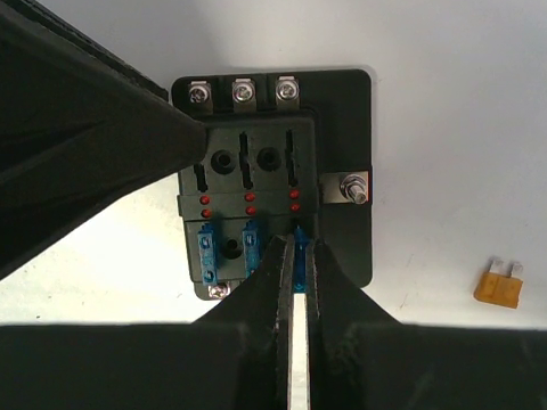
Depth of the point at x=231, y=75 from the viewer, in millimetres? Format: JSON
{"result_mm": 155}
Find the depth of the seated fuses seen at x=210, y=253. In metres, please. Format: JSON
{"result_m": 0.155}
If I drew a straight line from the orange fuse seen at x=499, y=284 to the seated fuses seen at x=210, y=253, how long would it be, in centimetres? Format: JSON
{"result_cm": 12.1}
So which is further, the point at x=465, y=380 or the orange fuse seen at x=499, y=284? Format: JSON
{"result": "orange fuse seen at x=499, y=284"}
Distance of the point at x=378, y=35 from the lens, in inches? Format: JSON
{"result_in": 6.2}
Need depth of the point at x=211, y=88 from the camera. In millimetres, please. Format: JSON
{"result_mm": 154}
